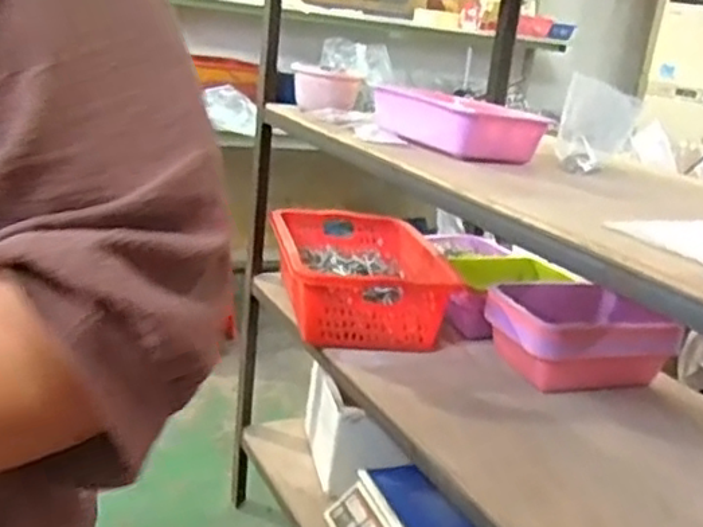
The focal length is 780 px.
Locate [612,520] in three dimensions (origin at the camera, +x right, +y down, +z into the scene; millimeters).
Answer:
(322, 318, 958)

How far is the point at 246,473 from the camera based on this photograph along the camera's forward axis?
6.230 ft

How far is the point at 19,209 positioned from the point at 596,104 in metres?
1.13

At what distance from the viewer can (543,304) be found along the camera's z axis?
1.49m

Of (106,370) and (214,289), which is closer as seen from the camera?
(106,370)

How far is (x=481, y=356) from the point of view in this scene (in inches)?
55.92

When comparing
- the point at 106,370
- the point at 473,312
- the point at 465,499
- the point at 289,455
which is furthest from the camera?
the point at 289,455

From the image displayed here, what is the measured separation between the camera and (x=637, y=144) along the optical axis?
6.775 feet

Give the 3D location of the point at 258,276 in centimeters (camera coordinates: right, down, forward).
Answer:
(-20.0, 2.8, 170.3)

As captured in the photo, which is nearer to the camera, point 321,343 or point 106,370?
point 106,370

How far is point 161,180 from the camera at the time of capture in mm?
338

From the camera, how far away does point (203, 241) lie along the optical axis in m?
0.35

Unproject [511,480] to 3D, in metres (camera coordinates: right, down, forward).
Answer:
(0.212, 0.288, 1.033)

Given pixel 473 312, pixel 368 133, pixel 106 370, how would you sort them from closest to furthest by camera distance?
pixel 106 370
pixel 368 133
pixel 473 312

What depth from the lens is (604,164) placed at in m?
1.35

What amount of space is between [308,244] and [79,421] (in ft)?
4.28

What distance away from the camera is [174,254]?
0.34m

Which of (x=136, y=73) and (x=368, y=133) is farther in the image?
(x=368, y=133)

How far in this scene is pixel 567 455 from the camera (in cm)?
110.3

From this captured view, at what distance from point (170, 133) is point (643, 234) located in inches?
26.06

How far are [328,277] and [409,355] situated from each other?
0.673ft

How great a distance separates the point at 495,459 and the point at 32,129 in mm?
887

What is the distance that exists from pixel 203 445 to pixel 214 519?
181 millimetres
